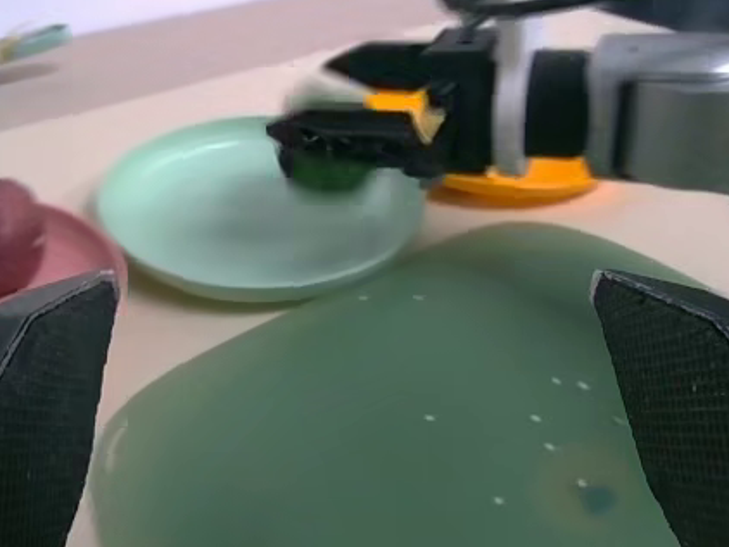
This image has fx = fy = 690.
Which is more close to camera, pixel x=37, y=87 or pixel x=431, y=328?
Pixel x=431, y=328

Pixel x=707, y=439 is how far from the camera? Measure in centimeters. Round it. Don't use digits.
Eight centimetres

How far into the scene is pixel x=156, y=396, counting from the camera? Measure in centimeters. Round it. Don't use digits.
Twenty-nine centimetres

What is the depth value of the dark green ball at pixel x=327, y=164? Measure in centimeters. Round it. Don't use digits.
Thirty-four centimetres

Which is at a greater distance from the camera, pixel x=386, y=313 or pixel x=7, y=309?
Pixel x=386, y=313

